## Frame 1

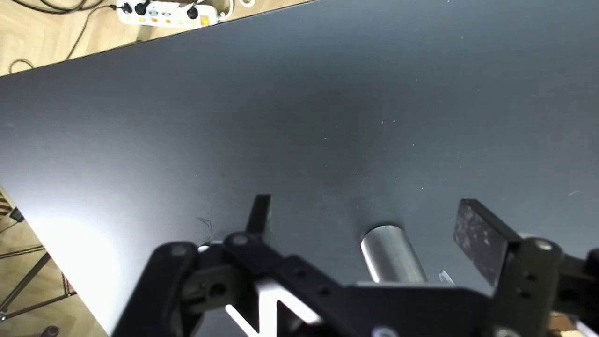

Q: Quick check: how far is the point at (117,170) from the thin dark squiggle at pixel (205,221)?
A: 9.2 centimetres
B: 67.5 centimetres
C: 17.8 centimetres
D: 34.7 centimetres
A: C
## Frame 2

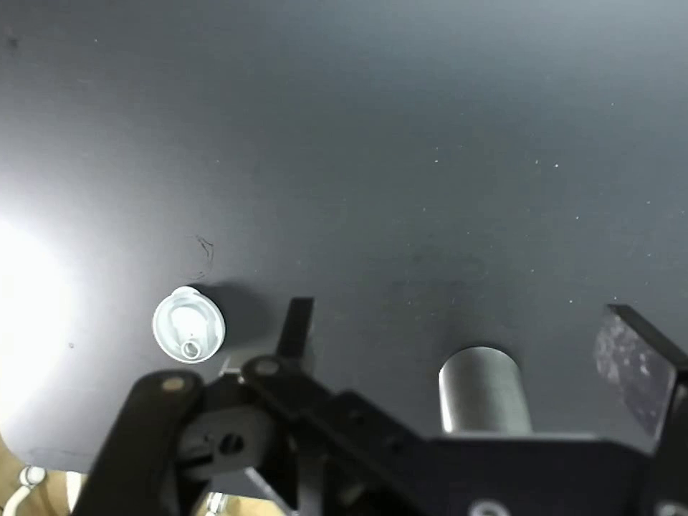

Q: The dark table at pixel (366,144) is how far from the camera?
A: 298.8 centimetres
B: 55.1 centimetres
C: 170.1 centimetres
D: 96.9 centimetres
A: B
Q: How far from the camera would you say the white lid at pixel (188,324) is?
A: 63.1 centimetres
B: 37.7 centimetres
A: A
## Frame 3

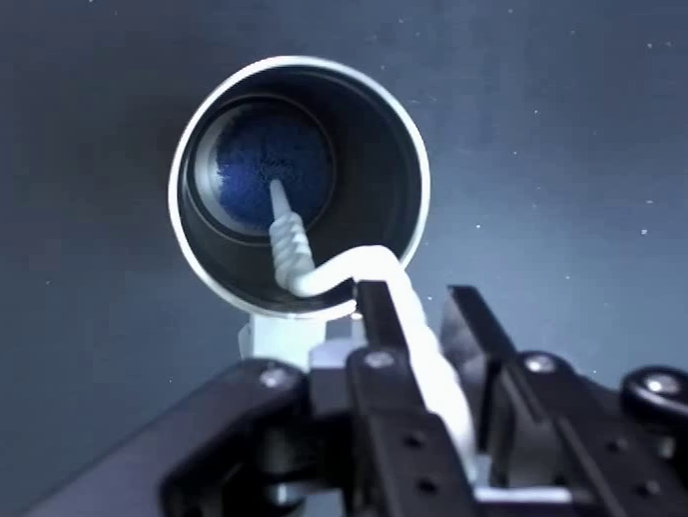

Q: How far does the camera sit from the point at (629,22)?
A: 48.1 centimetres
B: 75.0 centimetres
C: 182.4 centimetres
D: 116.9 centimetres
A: A
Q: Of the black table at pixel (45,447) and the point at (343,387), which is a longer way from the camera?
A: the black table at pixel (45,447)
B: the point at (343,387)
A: A
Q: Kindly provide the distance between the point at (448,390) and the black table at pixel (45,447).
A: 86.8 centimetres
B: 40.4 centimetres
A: B
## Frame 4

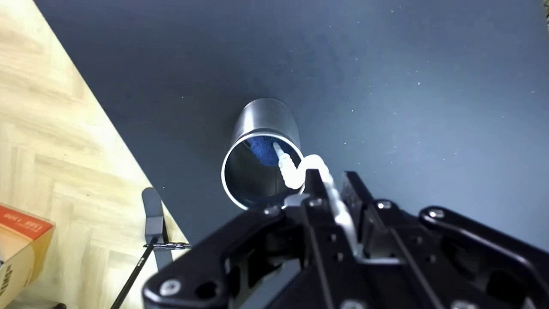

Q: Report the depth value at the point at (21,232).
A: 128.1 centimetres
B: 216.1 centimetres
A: A
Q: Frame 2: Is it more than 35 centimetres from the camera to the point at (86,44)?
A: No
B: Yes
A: B
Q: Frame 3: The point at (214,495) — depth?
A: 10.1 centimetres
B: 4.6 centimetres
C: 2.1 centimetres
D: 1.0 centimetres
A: A
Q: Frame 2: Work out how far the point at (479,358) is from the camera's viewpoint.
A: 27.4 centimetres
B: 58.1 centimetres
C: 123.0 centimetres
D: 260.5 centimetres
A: B
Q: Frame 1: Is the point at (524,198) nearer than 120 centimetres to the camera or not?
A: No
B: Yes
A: B
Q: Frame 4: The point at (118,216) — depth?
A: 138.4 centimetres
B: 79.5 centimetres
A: A
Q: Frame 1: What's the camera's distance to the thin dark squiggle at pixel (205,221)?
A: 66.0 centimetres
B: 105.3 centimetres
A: A
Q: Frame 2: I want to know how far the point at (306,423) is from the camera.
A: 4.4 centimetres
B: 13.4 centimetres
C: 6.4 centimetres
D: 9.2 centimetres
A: D
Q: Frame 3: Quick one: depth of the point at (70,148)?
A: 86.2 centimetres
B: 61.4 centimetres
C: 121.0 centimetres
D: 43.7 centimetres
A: D
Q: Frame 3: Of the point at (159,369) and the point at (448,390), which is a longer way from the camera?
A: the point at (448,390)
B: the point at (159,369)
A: B
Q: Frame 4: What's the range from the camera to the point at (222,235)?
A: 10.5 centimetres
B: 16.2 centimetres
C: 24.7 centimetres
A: A
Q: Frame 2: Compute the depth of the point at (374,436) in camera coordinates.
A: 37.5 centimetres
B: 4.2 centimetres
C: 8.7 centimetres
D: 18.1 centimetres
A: C
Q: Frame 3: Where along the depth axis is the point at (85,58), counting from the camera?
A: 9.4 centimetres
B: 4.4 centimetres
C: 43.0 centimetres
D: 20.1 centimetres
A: C
